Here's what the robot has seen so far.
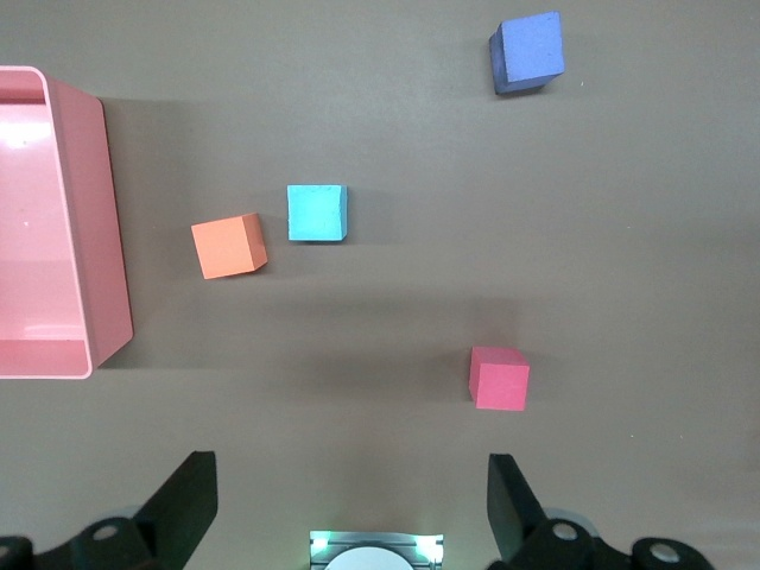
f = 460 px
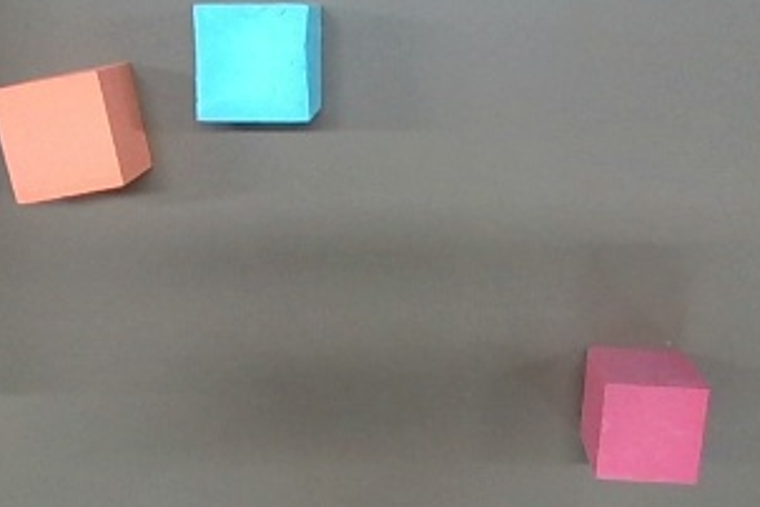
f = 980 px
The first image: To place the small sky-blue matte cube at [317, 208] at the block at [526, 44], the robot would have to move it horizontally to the right in the image.
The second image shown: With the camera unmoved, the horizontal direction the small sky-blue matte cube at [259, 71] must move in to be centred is right.
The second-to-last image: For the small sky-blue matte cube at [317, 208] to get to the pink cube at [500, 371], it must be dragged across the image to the right.
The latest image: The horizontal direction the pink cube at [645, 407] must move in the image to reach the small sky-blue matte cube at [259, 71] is left.
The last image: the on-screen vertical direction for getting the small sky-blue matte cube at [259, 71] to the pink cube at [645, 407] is down
